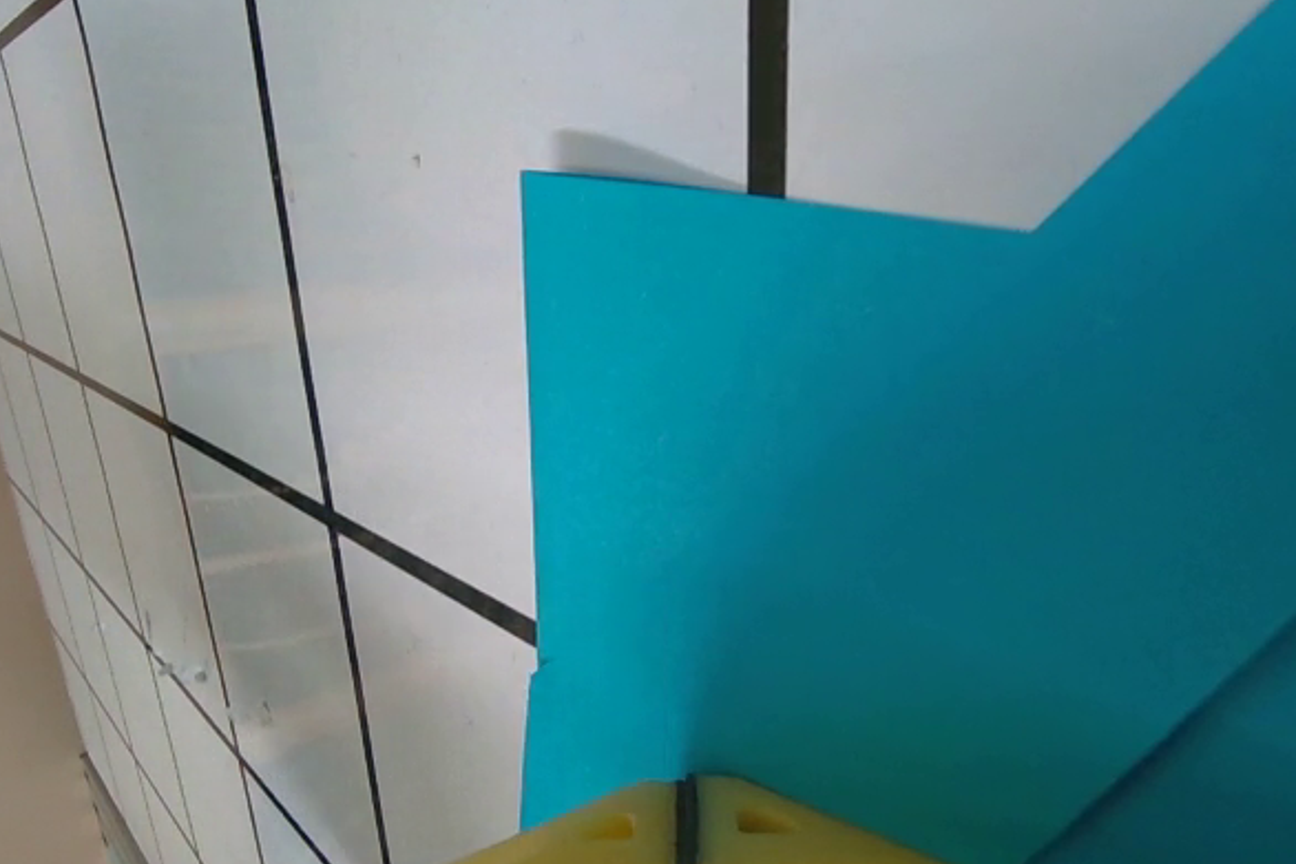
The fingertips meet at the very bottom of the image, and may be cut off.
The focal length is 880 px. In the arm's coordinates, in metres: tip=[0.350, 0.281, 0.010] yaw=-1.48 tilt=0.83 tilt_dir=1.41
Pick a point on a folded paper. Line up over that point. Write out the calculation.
Folded paper: pixel (894, 496)
Where the gripper would land: (706, 817)
Gap right in the picture ≈ 0.023 m
Gap up in the picture ≈ 0.041 m
Picture right, in the arm's axes = (cos(yaw), sin(yaw)) = (cos(-1.48), sin(-1.48)) = (0.091, -0.996)
Picture up, in the arm's axes = (-sin(yaw), cos(yaw)) = (0.996, 0.091)
Move = gap right × picture right + gap up × picture up = 0.023 × (0.091, -0.996) + 0.041 × (0.996, 0.091) = (0.043, -0.019) m
New position = tip + move = (0.350, 0.281) + (0.043, -0.019) = (0.393, 0.262) m
Length of the move = √(0.043² + (-0.019)²) = 0.047 m
Already lined up (within 0.02 m)? 0.047 ≥ 0.02, so no
